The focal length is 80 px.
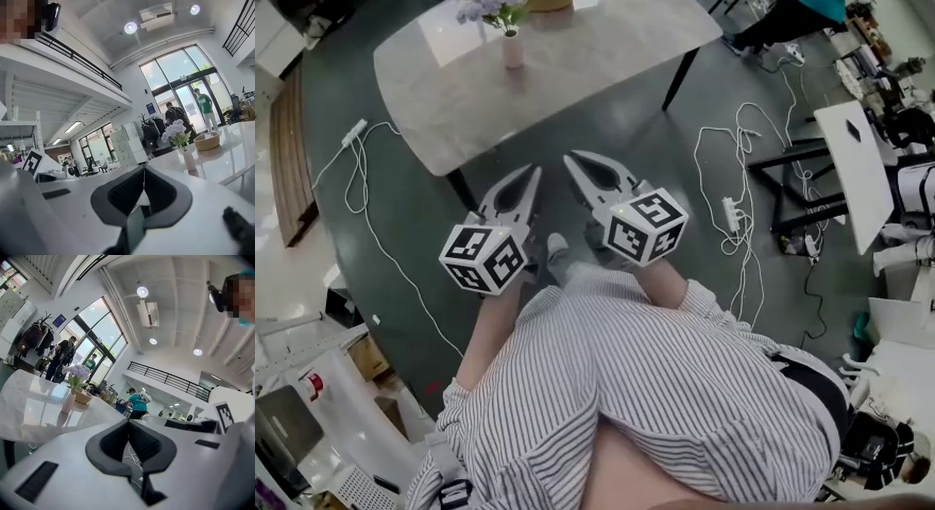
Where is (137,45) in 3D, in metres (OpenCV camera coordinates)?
(0.329, -4.649, 3.636)

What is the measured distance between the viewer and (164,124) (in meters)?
3.125

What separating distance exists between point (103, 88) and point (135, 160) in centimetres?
299.2

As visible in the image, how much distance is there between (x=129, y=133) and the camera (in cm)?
354.3

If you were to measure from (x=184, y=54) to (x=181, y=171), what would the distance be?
570.1cm

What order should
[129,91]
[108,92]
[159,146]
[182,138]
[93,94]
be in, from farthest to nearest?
[129,91] → [159,146] → [108,92] → [93,94] → [182,138]

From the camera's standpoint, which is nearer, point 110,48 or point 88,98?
point 88,98

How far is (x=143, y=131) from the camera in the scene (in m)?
3.081

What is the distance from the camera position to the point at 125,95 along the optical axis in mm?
3450

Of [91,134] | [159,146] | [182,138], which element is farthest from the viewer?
[91,134]

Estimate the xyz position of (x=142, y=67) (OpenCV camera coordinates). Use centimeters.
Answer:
(70.4, -339.1, 404.3)

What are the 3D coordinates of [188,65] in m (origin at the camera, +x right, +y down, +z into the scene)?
(2.988, -3.246, 2.974)

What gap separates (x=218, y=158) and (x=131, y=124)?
3230mm

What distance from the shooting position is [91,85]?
6.279 feet

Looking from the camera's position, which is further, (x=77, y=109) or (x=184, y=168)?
(x=77, y=109)

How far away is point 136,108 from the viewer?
3866 mm

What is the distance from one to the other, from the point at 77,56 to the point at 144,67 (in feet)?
11.096

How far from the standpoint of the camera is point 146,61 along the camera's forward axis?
3.854 meters

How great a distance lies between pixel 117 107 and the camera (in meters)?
4.212

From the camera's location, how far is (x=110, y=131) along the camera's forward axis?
488.8 centimetres

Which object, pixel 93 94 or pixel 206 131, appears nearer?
pixel 93 94

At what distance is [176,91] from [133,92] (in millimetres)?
2089

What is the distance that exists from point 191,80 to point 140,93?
8.540ft
